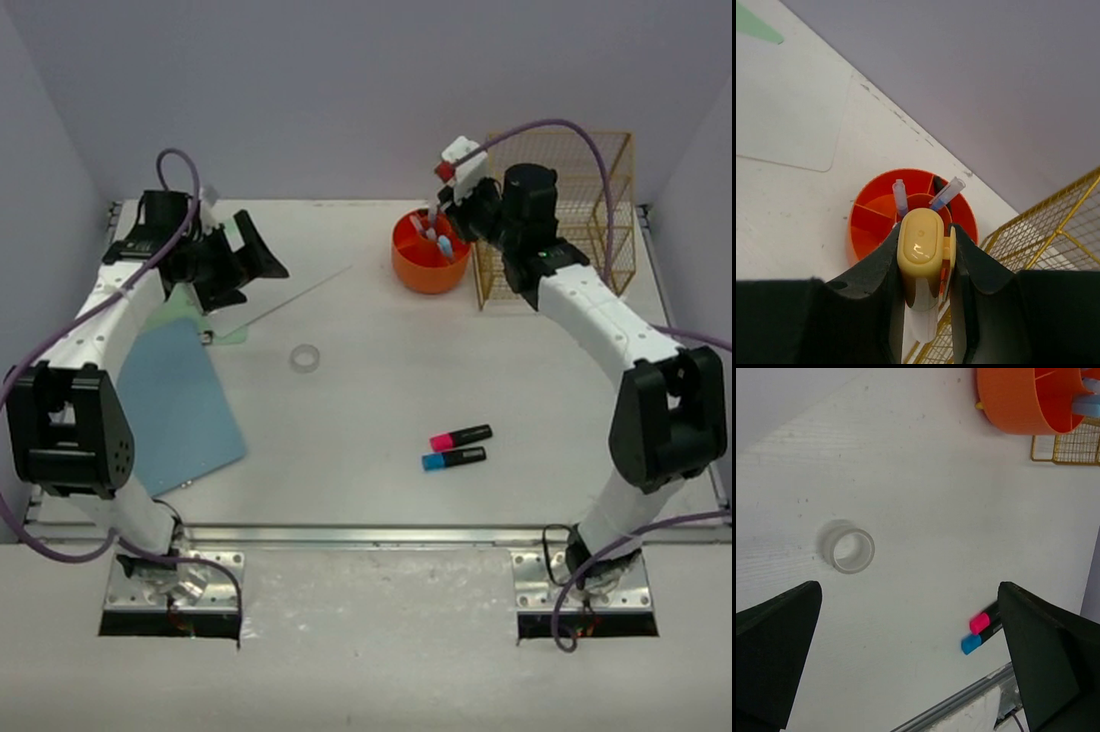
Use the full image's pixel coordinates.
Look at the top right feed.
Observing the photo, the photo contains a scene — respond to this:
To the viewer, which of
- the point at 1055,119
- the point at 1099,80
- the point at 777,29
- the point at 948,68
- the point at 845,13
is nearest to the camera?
the point at 1099,80

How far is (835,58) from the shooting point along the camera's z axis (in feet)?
1.73

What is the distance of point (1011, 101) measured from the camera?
1.244 feet

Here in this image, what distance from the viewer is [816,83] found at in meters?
0.49

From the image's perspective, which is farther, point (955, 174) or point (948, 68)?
point (955, 174)

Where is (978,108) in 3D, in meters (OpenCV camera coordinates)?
(0.086, -0.104, 0.421)

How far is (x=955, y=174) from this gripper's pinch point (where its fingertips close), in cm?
35.3

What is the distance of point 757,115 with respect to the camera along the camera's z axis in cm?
43.4

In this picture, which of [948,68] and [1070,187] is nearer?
[1070,187]

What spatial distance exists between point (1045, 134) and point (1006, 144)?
0.06 meters

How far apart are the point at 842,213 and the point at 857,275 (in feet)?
1.10

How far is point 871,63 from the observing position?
49.9 cm

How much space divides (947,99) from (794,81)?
0.803ft

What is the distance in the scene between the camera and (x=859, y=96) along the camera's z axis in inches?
19.93

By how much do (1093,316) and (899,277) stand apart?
90 mm

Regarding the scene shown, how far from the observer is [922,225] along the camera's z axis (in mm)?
109

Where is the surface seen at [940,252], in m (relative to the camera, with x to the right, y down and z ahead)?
(0.008, 0.024, 0.103)

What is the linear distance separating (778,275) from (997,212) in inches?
12.97

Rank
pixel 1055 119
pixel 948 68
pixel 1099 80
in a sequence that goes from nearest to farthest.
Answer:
1. pixel 1099 80
2. pixel 1055 119
3. pixel 948 68

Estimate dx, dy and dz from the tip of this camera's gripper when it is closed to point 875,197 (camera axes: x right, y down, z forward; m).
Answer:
(-0.056, -0.005, 0.221)

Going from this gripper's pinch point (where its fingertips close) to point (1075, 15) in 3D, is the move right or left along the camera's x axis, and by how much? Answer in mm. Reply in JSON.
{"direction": "right", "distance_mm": 147}

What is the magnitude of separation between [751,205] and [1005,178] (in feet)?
1.18

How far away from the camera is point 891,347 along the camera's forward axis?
0.09 metres

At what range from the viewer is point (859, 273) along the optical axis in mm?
85

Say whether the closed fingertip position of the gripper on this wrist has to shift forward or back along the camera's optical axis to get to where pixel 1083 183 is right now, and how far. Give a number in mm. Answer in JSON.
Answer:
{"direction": "forward", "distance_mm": 141}

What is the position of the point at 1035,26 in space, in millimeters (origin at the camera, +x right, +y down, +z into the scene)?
(124, -164, 307)

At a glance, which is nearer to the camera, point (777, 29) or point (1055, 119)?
point (1055, 119)
